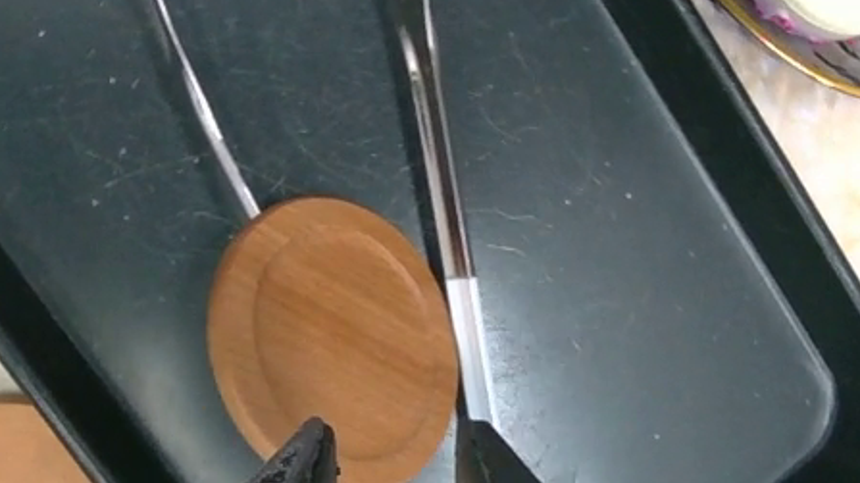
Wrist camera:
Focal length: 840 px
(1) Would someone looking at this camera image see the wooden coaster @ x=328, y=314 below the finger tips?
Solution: No.
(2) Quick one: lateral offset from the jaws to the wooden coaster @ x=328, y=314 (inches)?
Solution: About 0.9 in to the left, I think.
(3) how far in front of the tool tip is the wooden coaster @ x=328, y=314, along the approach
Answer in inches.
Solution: Around 3.0 in to go.
